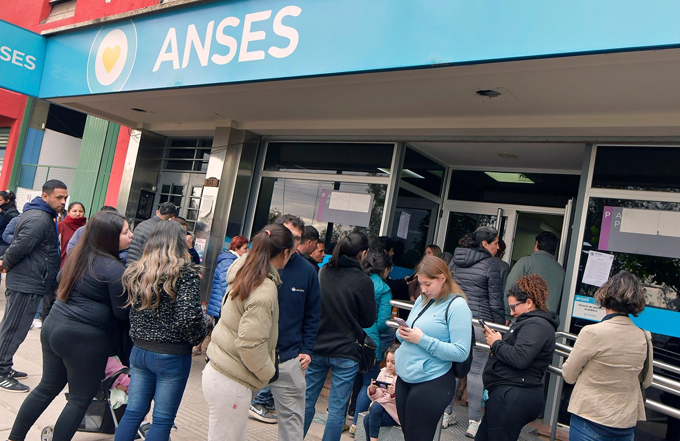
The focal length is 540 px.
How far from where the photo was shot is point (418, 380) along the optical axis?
335 cm

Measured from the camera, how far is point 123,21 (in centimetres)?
684

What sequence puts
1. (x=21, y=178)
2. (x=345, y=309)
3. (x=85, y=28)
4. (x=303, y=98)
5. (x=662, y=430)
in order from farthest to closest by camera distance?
(x=21, y=178) → (x=85, y=28) → (x=303, y=98) → (x=662, y=430) → (x=345, y=309)

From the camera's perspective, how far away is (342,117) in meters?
6.76

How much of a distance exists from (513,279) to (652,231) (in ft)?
4.40

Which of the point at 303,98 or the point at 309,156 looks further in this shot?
the point at 309,156

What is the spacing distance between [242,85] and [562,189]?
4.24 metres

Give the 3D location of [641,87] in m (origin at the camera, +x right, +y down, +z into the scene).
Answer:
(2.39, -1.05, 4.26)

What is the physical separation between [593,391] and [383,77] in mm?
3064

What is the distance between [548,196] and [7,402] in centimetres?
633

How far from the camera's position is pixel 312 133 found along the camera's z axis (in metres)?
7.45

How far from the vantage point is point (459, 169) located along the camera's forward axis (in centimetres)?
780

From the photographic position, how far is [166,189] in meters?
9.77

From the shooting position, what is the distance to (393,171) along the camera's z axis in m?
6.86

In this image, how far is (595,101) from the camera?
4.73 metres

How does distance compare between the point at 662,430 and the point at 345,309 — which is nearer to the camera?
the point at 345,309

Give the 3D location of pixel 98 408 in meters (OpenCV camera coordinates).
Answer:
(-1.75, 1.36, 3.90)

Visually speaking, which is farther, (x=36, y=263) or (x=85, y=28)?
(x=85, y=28)

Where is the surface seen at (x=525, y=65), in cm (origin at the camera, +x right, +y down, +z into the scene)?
(140, -117, 405)

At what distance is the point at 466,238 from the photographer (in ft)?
17.5

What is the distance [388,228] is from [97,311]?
4.04m

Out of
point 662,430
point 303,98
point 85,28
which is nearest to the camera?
point 662,430

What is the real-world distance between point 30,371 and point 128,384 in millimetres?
2314
